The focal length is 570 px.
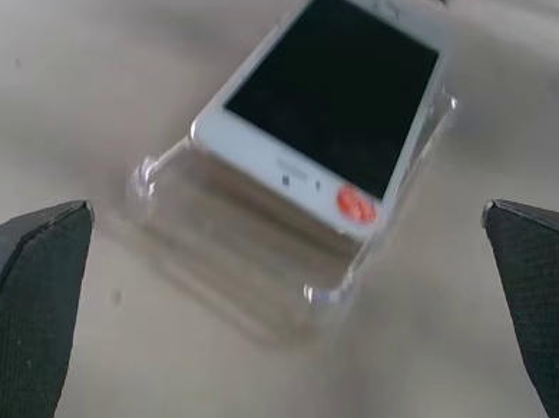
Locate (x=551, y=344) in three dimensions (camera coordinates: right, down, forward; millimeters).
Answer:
(38, 19, 82)

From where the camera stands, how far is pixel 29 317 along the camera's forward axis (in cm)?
7.1

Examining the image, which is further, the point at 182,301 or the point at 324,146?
the point at 324,146

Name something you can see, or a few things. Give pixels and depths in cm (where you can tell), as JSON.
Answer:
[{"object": "black screen", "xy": [333, 96], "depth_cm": 17.9}, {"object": "thin clear plastic phone case", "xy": [254, 254]}]

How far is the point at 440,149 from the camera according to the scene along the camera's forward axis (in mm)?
193

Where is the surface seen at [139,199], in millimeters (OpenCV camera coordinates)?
(-34, -2, 137)

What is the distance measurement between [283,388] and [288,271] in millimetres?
30

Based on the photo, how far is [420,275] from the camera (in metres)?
0.147

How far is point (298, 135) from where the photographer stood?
0.533 ft

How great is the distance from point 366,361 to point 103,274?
6.0 cm

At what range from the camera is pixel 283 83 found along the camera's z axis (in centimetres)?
17.5

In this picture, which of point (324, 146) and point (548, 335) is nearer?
point (548, 335)

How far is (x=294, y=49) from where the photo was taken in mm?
188

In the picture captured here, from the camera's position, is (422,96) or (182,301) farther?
(422,96)

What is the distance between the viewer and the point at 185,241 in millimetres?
133

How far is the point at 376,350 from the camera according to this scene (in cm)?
12.7

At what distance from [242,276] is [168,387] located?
0.033 m

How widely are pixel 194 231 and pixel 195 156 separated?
0.086ft
